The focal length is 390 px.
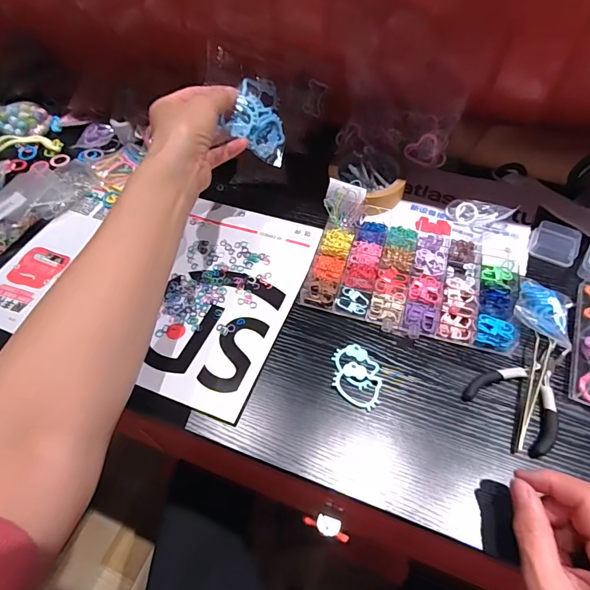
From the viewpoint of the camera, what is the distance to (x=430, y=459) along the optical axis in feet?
1.07

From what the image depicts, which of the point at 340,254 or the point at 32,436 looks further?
the point at 340,254

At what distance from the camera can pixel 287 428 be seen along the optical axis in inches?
13.55

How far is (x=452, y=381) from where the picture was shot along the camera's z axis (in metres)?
0.36

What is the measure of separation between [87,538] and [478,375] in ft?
3.32

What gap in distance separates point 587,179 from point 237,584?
64.1 cm

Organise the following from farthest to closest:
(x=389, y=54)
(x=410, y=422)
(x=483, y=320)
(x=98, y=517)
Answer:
(x=98, y=517) > (x=389, y=54) > (x=483, y=320) > (x=410, y=422)

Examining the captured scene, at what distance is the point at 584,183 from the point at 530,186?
0.176 feet

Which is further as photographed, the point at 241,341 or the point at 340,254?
the point at 340,254

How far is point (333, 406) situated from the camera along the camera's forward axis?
35.1cm

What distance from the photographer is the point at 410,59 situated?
1.587ft

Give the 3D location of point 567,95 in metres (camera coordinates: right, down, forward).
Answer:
(0.315, -0.230, 0.456)

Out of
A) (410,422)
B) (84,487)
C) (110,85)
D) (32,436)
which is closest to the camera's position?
(32,436)

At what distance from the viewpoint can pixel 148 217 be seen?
0.983 ft

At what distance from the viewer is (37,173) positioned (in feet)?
1.70

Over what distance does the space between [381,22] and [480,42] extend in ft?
0.39

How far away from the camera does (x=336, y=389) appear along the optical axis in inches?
14.01

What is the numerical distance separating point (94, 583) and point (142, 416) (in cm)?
84.0

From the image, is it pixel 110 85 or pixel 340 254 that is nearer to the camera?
pixel 340 254

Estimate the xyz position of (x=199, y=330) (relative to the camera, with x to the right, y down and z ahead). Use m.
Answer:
(-0.096, 0.036, 0.395)

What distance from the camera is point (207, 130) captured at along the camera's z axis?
34.3 centimetres

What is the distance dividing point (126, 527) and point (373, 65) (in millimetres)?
1097

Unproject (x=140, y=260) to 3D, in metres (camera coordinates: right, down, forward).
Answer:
(-0.112, -0.025, 0.287)
